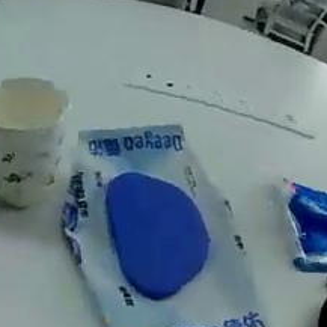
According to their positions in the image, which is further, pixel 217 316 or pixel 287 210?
pixel 287 210

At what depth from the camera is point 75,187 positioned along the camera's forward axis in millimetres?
248

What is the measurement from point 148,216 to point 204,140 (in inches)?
5.91

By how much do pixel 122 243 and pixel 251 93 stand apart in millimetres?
379

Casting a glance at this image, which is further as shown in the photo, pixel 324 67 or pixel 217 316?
pixel 324 67

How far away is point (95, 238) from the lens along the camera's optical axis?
218 millimetres

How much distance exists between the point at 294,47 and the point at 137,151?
3258 millimetres

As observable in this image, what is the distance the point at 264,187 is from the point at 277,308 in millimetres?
141

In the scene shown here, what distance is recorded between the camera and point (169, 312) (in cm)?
18.7

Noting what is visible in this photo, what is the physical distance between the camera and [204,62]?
563mm

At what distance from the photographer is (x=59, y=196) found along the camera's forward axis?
0.249 m

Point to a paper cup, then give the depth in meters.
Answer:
(23, 137), 0.184 meters

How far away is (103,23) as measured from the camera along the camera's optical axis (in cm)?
62.8

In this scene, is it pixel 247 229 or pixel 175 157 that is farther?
pixel 175 157

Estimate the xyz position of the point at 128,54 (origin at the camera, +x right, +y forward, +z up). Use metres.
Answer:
(-0.060, 0.509, 0.182)

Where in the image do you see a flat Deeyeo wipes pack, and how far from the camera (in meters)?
(161, 243), 0.222 meters

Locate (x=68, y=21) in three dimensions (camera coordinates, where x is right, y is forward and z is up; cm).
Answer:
(-20.2, 60.2, 30.2)

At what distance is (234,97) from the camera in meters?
0.478

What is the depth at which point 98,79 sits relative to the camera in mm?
418

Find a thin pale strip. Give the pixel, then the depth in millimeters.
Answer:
[243,113], 441 millimeters
